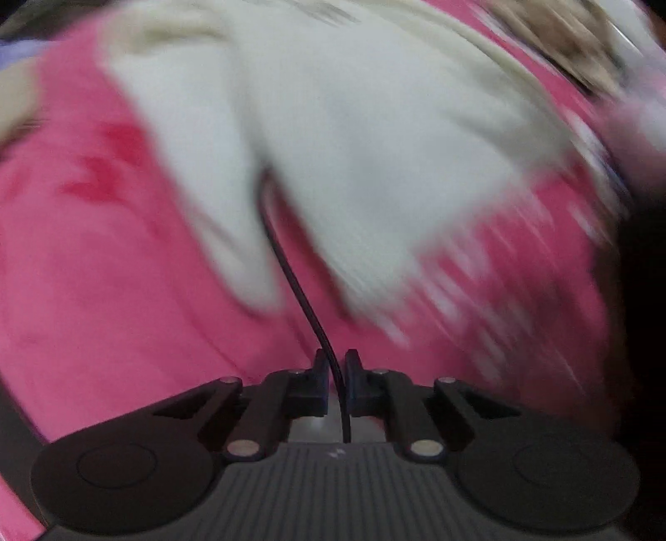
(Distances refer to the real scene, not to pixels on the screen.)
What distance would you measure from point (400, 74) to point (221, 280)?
0.926 feet

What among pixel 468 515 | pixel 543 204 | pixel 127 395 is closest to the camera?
pixel 468 515

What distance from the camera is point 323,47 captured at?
26.8cm

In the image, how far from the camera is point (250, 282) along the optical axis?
7.12 inches

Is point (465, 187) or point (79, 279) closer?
point (79, 279)

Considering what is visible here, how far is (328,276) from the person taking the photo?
193 mm

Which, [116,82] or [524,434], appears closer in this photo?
[524,434]

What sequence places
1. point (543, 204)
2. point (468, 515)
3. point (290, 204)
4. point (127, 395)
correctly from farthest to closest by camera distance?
point (543, 204) → point (290, 204) → point (127, 395) → point (468, 515)

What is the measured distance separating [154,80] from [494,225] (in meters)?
0.35

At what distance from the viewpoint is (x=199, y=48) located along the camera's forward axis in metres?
0.24

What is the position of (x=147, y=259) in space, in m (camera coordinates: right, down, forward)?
(-0.123, -0.018, 0.176)

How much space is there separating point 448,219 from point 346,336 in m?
0.12

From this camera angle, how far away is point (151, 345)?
0.16 metres

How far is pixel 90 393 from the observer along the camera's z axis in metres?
0.14

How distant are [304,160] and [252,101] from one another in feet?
0.27

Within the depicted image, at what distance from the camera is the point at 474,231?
225 millimetres

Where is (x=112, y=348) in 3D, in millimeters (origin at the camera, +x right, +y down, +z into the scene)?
(-139, 38, 154)

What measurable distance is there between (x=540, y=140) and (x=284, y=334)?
0.38 metres

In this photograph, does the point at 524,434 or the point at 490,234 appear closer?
the point at 524,434

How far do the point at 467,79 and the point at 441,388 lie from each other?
1.270 ft

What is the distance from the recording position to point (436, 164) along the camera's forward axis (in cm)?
23.9

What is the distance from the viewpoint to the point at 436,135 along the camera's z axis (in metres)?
0.25

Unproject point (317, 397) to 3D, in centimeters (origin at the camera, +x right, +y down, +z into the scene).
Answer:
(-0.6, 3.5, 9.3)
